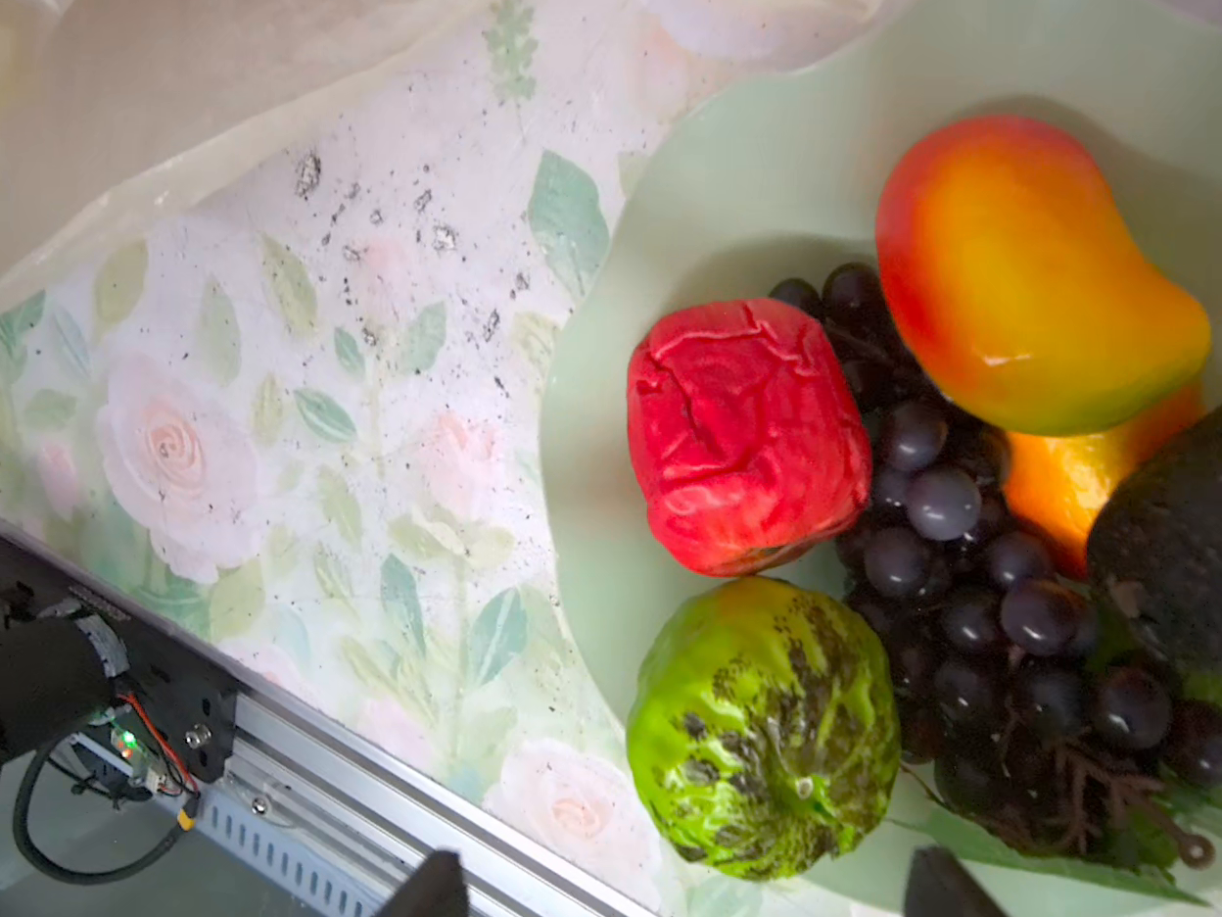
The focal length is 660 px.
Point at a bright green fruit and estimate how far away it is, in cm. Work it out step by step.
Pixel: (762, 733)
Edges: (636, 695), (898, 769)
Apparent span = √((898 - 636)² + (769 - 695)²) = 272 px
Real span ≈ 6.7 cm
Depth = focal length · real span / apparent span = 660 · 6.7 / 272 = 16.3 cm
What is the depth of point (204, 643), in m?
0.369
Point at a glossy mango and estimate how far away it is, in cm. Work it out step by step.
Pixel: (1026, 285)
Edges: (919, 142), (1126, 422)
Apparent span = √((1126 - 919)² + (422 - 142)²) = 348 px
Real span ≈ 7.5 cm
Depth = focal length · real span / apparent span = 660 · 7.5 / 348 = 14.2 cm
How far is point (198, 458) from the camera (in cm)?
33.6
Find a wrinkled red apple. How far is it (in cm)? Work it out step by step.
Pixel: (747, 437)
Edges: (632, 466), (853, 401)
Apparent span = √((853 - 632)² + (466 - 401)²) = 230 px
Real span ≈ 5.8 cm
Depth = focal length · real span / apparent span = 660 · 5.8 / 230 = 16.6 cm
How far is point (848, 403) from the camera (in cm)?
16.5
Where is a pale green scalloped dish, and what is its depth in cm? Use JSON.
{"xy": [781, 172], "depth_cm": 17.6}
